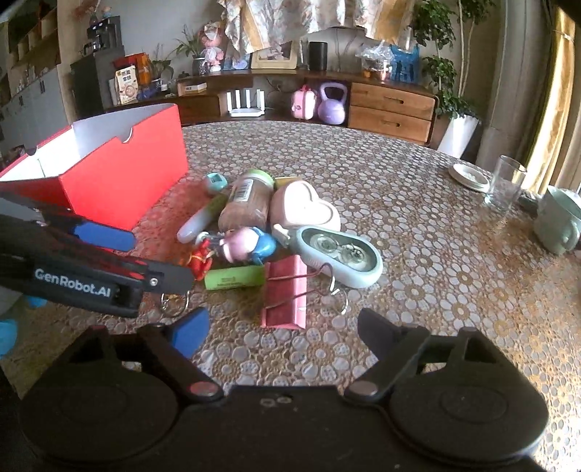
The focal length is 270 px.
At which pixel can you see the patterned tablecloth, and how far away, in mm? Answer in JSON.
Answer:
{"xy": [436, 283], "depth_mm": 222}

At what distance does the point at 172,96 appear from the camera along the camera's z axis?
5.240ft

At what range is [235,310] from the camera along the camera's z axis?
204 mm

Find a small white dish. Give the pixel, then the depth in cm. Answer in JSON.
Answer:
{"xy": [468, 176], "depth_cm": 38.1}

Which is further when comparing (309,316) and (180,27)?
(180,27)

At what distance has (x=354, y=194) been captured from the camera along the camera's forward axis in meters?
0.33

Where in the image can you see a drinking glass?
(505, 187)

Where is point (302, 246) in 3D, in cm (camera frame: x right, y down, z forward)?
(1.4, -0.1, 21.3)

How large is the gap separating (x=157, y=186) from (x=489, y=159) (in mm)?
1782

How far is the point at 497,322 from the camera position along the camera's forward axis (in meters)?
0.18

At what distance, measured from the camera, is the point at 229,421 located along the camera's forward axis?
0.05 m

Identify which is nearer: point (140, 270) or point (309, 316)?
point (140, 270)

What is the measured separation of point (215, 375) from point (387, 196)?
0.29 metres

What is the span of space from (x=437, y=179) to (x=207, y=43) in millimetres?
1914

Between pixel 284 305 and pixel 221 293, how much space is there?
2.47 inches

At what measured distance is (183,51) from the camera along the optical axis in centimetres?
158.9

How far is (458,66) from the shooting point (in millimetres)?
1110

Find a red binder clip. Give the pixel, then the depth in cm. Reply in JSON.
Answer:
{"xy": [285, 294], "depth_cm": 18.4}

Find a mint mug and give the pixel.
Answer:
(557, 220)

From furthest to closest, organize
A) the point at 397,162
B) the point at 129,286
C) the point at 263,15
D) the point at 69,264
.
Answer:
the point at 263,15
the point at 397,162
the point at 129,286
the point at 69,264

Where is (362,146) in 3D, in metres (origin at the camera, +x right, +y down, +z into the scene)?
(0.140, -0.180, 0.451)

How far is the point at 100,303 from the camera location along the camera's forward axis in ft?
0.33
